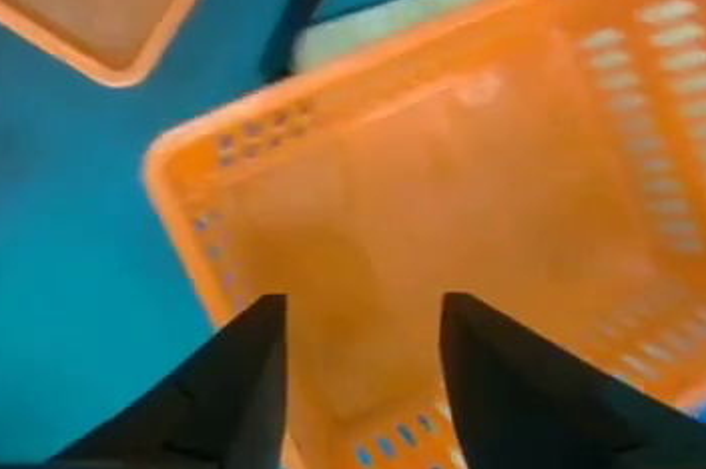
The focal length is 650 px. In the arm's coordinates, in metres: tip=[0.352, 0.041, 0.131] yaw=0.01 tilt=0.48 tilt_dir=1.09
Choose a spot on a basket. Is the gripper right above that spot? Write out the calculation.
Basket: pixel (524, 181)
Spot straight below the gripper: (263, 296)
Offset right in the picture ≈ 0.095 m
Offset up in the picture ≈ 0.043 m
Picture right, in the arm's axes = (cos(yaw), sin(yaw)) = (cos(0.01), sin(0.01)) = (1.000, 0.010)
Picture up, in the arm's axes = (-sin(yaw), cos(yaw)) = (-0.010, 1.000)
Move = offset right * picture right + offset up * picture up = 0.095 * (1.000, 0.010) + 0.043 * (-0.010, 1.000) = (0.095, 0.044) m
Target = tip + move = (0.352, 0.041) + (0.095, 0.044) = (0.447, 0.085) m
Length of the move = sqrt(0.095^2 + 0.044^2) = 0.105 m
Lined up (within 0.02 m)? 0.105 >= 0.02, so no
